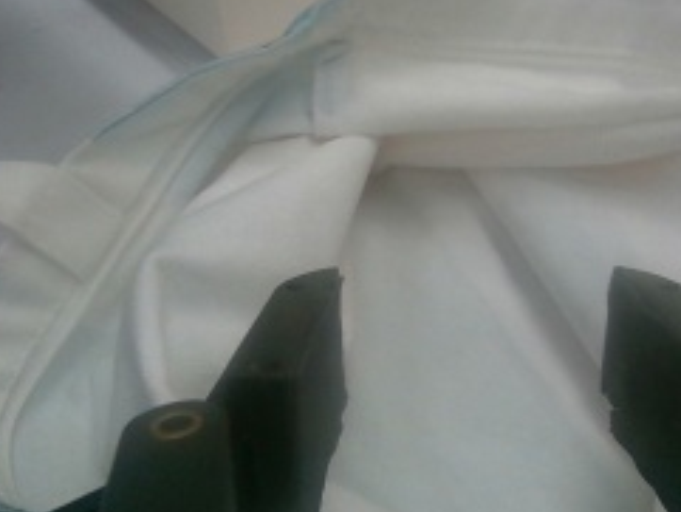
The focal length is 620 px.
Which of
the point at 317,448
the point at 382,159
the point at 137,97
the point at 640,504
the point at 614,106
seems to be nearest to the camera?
the point at 317,448

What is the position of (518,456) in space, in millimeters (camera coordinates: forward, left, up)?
(179, -54, -61)

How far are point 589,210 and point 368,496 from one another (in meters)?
0.122

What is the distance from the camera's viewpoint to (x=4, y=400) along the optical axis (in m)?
0.184

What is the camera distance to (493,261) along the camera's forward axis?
0.737ft

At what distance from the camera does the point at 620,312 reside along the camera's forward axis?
0.090m

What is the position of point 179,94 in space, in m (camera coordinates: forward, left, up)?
(0.204, 0.050, 0.051)

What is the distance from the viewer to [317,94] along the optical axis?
220 millimetres

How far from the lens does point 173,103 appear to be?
0.205 m

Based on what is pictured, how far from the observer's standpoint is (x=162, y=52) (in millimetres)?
337

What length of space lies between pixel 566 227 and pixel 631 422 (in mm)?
133

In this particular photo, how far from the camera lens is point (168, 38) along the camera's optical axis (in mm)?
344

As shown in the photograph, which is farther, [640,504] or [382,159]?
[382,159]

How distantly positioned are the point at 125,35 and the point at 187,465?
33.1 centimetres

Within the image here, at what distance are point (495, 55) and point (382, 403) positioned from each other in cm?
12.5

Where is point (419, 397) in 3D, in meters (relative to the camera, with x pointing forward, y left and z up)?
(0.195, -0.026, -0.046)

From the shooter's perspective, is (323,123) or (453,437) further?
(323,123)

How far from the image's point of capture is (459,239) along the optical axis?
0.764 feet

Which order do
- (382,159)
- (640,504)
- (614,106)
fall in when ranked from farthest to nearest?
(382,159) > (614,106) > (640,504)

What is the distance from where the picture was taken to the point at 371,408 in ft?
0.640

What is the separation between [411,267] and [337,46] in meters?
0.081

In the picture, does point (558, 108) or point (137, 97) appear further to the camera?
point (137, 97)

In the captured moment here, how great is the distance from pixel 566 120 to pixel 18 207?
6.60 inches
